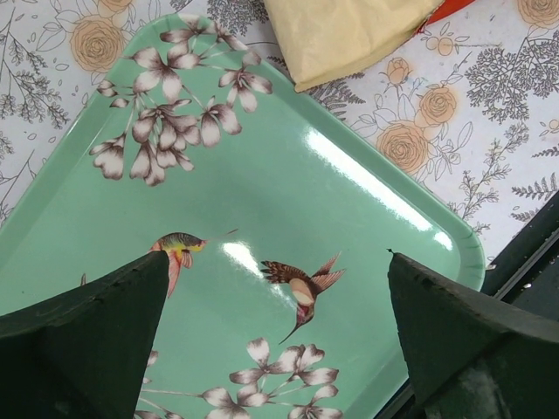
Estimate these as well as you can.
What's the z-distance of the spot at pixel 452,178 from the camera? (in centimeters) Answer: 28.3
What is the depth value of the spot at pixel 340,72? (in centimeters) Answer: 24.8
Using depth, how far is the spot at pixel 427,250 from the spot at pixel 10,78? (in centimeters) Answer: 33.7
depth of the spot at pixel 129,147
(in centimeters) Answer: 27.7
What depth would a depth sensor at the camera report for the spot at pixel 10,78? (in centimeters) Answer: 27.5
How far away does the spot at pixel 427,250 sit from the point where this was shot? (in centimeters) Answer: 28.6
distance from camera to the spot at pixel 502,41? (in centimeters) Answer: 27.3
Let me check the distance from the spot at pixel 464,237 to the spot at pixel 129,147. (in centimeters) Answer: 25.6
